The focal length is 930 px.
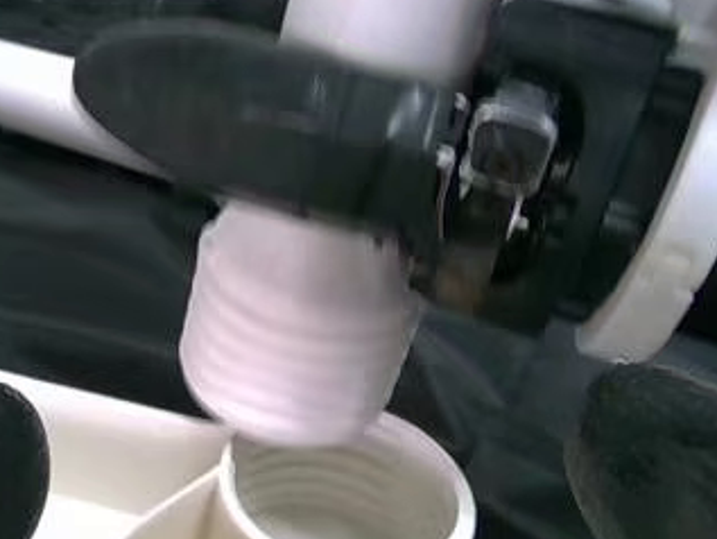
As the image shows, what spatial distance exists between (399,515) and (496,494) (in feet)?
0.18

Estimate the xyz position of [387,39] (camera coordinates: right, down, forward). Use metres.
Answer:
(0.004, -0.035, 0.147)

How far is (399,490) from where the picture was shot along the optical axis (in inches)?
8.91

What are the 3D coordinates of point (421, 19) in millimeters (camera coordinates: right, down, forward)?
(9, -38, 146)

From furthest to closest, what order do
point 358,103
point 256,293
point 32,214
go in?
point 32,214, point 256,293, point 358,103

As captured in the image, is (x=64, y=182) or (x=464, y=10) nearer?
(x=464, y=10)

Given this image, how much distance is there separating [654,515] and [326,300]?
9.5 cm

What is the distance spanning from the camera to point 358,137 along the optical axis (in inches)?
5.41

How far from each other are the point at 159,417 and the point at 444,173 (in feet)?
0.36

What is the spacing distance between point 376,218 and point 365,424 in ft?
0.25

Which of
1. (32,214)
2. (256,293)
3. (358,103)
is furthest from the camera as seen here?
(32,214)

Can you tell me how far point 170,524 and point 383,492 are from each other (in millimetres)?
57

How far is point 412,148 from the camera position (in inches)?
5.41

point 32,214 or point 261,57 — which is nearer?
point 261,57

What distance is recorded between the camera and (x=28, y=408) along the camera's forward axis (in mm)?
95

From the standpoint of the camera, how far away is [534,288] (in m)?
0.15

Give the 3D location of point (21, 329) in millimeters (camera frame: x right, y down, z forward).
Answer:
(-106, 19, 279)

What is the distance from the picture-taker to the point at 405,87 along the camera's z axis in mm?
138

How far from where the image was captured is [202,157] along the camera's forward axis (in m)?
0.14

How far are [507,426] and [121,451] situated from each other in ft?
0.48

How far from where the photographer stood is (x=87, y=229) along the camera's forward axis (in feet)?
1.10

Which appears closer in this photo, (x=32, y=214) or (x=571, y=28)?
(x=571, y=28)

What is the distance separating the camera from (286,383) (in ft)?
0.62
